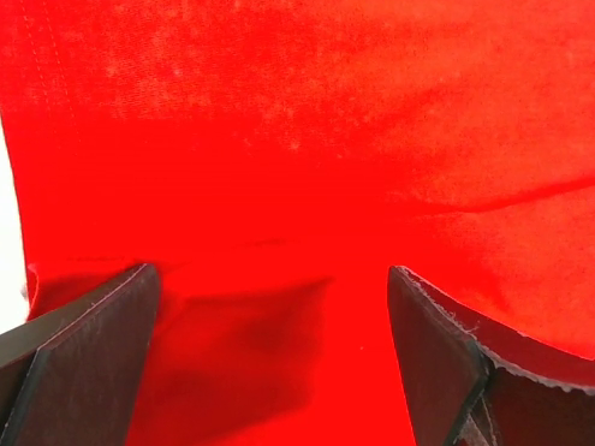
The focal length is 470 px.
Tell me the sideways distance I'd have to cover to line up with the red cloth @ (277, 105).
Answer: 2mm to the right.
how much further forward from the jaw tips to the red cloth
Answer: About 48mm.
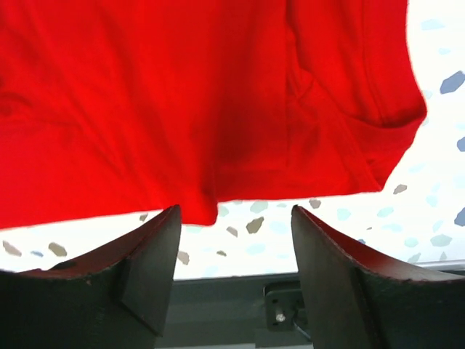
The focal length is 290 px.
Tell me the sideways distance I'd have to cover to line up with the red cloth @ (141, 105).
Answer: 59mm to the left.
how much further forward from the jaw tips to the red cloth
Answer: About 67mm.
